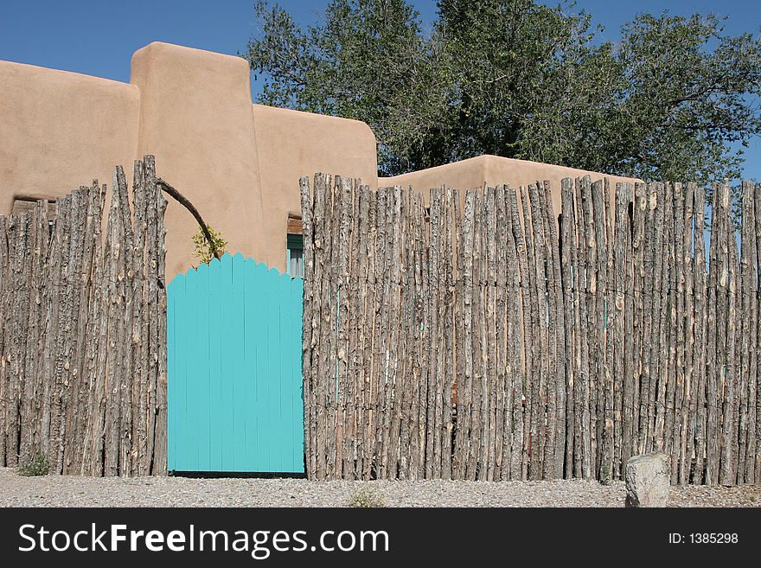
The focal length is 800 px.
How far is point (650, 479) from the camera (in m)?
5.234
